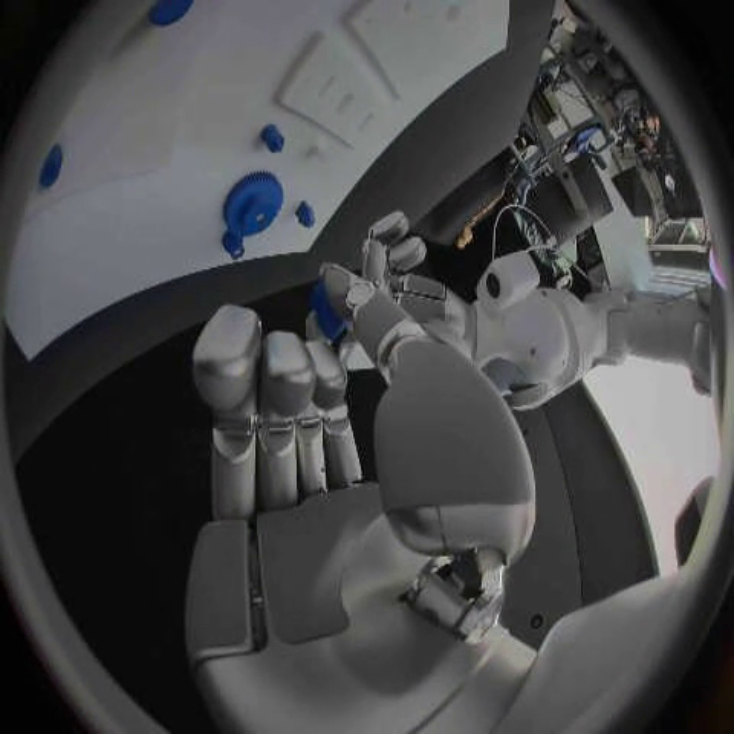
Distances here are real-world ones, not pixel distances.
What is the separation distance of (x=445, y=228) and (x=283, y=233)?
4.461 ft

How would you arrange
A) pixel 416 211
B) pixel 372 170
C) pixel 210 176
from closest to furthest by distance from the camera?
pixel 210 176 < pixel 372 170 < pixel 416 211

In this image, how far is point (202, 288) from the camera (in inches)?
8.31

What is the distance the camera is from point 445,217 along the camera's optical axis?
1.17 m

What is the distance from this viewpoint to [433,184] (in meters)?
0.40

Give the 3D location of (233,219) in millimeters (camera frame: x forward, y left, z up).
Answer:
(145, 113, 105)

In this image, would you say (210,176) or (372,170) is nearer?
(210,176)

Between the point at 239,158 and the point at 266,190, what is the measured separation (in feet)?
0.11

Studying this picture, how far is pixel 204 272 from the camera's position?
19.3 cm

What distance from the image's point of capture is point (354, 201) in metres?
0.29

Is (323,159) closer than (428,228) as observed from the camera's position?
Yes

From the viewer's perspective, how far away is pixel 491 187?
0.93 m

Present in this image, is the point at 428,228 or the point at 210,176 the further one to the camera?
the point at 428,228

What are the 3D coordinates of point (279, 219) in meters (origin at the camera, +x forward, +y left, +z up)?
(0.208, 0.096, 0.138)

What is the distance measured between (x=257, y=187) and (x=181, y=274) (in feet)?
0.36

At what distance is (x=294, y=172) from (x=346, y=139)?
0.06 metres

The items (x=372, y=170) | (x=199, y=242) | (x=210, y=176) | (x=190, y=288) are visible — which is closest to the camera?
(x=210, y=176)

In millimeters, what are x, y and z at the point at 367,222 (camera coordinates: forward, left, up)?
(394, -14, 243)

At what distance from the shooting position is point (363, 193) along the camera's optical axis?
29.0 centimetres

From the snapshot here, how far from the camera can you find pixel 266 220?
169 mm

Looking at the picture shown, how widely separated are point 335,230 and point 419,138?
0.19m

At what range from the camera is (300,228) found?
0.26 m

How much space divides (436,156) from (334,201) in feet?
0.73
